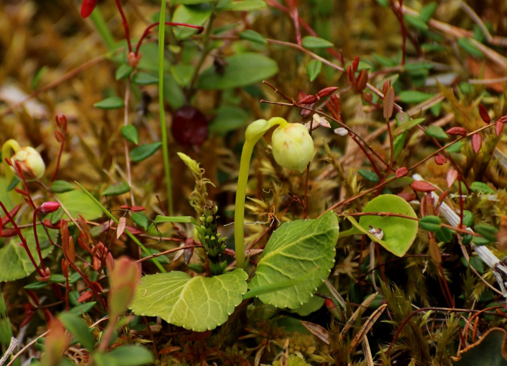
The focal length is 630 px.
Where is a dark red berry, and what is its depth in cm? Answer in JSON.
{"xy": [189, 127], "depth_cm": 19.4}
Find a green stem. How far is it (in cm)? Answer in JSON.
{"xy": [243, 180], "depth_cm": 14.2}
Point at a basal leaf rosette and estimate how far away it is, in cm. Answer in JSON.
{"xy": [190, 298], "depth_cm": 13.6}
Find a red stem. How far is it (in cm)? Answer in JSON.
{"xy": [166, 24], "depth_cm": 16.3}
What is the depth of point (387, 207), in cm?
14.6
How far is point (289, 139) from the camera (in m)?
0.135
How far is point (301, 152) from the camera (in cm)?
13.6
